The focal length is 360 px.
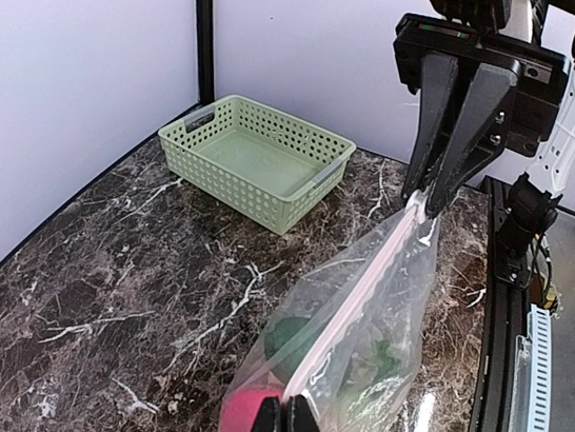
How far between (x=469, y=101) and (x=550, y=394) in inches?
18.21

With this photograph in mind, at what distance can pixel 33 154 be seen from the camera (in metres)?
0.491

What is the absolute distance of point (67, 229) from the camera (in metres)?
0.523

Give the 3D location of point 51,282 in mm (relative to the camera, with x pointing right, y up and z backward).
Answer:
(-346, -98, -445)

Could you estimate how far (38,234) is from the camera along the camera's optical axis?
0.507 metres

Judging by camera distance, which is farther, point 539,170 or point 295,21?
point 295,21

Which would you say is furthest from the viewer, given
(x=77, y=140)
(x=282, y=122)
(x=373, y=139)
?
(x=373, y=139)

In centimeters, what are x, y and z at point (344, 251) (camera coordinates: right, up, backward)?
(8.2, -5.0, -50.9)

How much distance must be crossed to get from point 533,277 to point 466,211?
0.184 metres

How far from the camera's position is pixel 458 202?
0.652m

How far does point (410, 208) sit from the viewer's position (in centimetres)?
16.7

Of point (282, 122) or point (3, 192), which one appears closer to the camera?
point (3, 192)

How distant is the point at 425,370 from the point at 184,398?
293mm

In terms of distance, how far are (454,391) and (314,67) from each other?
68.1cm

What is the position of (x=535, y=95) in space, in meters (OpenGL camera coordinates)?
(0.131, 0.063, -0.152)

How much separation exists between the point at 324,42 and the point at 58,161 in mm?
583

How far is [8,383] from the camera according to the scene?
32.6 cm

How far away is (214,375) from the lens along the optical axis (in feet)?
1.261

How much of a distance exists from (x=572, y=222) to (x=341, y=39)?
656 mm

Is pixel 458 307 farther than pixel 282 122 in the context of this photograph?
No

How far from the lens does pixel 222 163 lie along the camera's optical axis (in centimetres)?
67.4

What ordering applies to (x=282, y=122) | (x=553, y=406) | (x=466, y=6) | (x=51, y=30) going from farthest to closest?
(x=282, y=122) > (x=51, y=30) > (x=553, y=406) > (x=466, y=6)

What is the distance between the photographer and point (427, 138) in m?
0.165
